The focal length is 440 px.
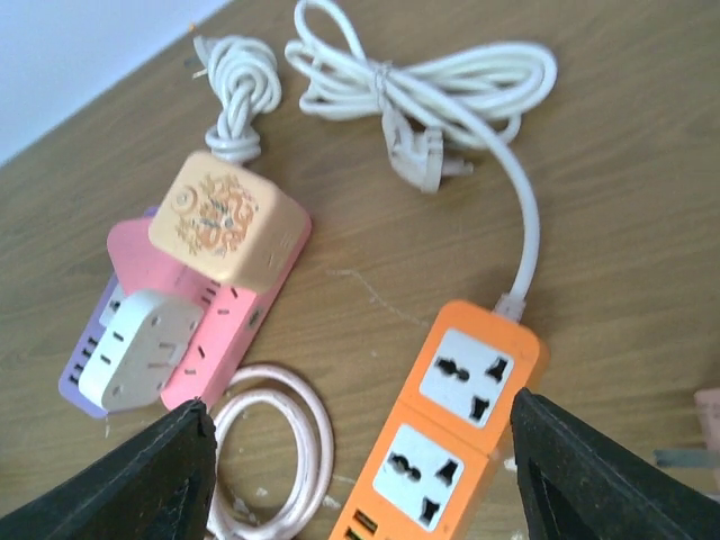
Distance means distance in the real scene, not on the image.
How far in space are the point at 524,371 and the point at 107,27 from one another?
54.1 cm

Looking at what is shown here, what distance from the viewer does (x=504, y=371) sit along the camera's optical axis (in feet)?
0.621

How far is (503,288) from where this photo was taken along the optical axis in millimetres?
229

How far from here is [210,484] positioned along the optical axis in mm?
92

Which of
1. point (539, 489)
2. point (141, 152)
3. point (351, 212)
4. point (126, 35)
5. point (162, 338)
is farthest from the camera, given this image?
point (126, 35)

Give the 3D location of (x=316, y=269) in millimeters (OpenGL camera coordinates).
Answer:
(-30, 2, -292)

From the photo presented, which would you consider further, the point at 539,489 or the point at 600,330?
the point at 600,330

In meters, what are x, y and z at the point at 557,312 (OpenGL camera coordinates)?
(0.095, -0.020, -0.213)

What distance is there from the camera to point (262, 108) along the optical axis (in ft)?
1.108

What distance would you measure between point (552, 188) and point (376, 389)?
0.476 feet

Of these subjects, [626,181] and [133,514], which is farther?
[626,181]

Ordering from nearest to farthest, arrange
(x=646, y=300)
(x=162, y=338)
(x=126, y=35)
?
(x=646, y=300) → (x=162, y=338) → (x=126, y=35)

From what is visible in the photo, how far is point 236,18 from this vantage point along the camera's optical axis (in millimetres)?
415

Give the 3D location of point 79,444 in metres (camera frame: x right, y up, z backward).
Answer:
(-0.239, -0.146, -0.368)

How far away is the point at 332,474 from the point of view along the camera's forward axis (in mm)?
249

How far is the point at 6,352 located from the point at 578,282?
0.558m

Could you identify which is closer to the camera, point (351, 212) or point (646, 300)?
point (646, 300)

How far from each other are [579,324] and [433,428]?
0.278 feet

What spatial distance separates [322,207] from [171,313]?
121 mm

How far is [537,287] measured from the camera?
22.1 cm

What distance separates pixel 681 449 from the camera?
0.177m

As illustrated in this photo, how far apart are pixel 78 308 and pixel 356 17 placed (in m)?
0.366

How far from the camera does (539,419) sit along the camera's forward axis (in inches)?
3.24
